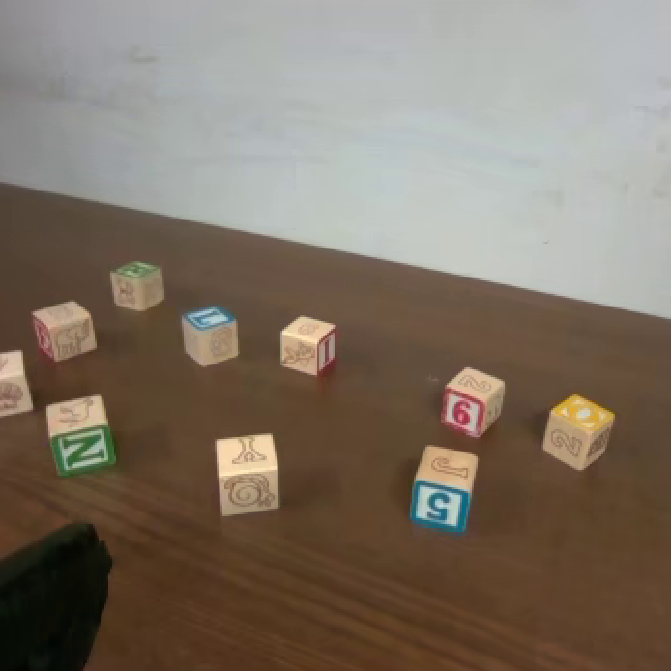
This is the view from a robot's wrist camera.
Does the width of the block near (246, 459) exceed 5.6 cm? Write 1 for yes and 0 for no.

0

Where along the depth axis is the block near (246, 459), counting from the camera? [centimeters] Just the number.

33.0

